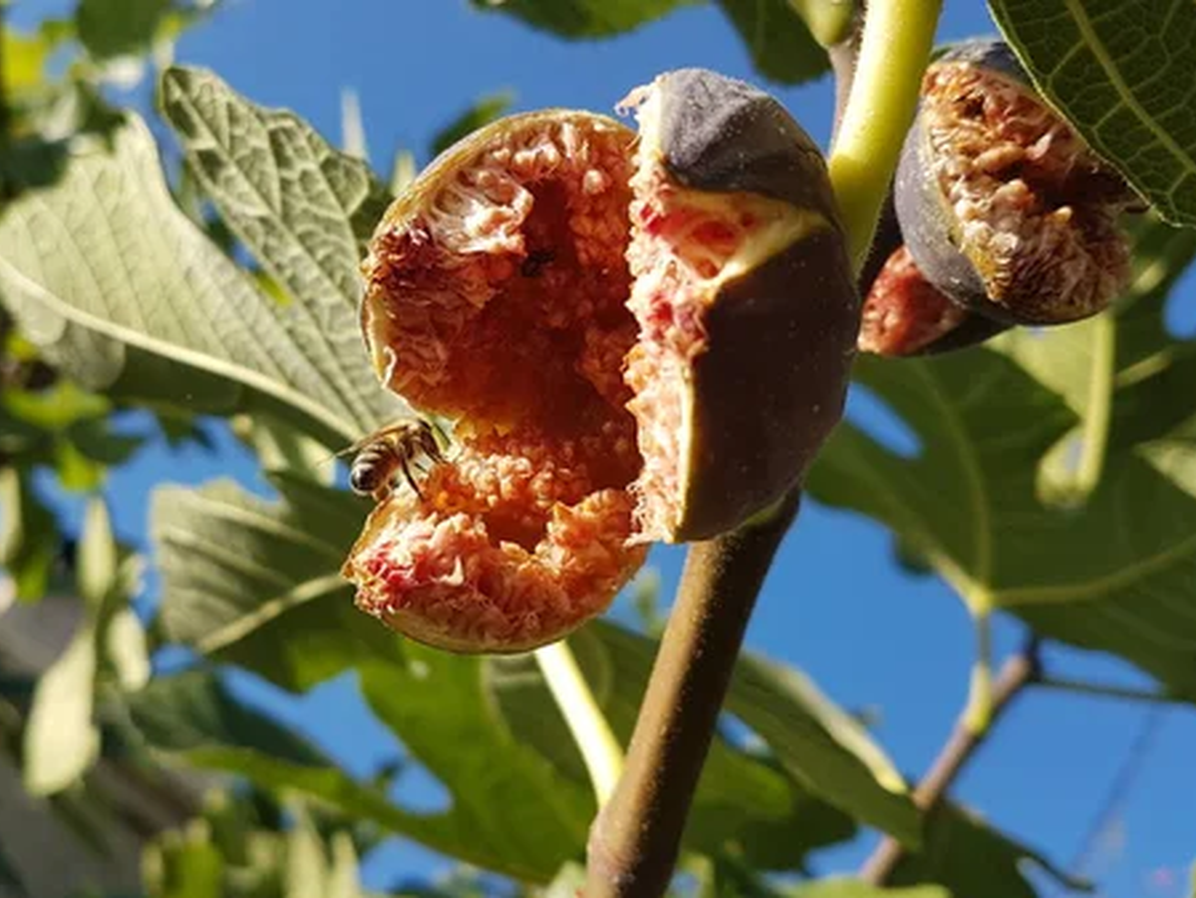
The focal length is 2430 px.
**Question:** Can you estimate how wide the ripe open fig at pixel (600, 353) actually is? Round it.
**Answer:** 5 cm.

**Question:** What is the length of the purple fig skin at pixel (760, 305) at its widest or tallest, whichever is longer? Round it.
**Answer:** 4 cm.

